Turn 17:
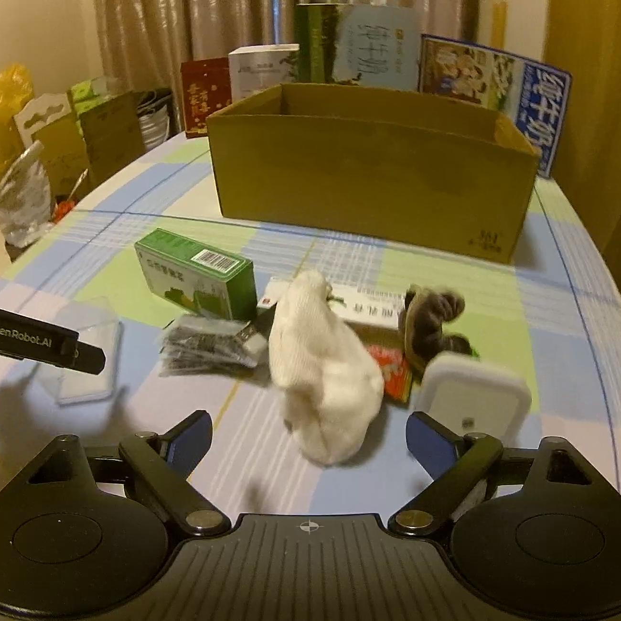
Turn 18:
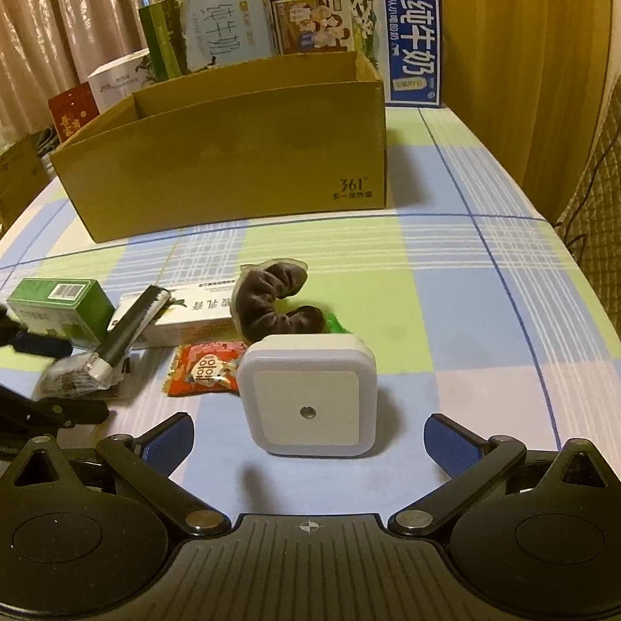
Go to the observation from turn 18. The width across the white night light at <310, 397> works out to 0.066 m.
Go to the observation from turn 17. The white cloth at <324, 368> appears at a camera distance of 0.187 m.
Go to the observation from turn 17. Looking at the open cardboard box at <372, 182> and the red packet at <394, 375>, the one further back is the open cardboard box.
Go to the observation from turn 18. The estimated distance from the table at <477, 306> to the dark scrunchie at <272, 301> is 0.152 m.
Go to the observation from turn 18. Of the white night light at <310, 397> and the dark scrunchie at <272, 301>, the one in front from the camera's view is the white night light.
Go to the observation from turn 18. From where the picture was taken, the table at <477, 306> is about 0.246 m away.
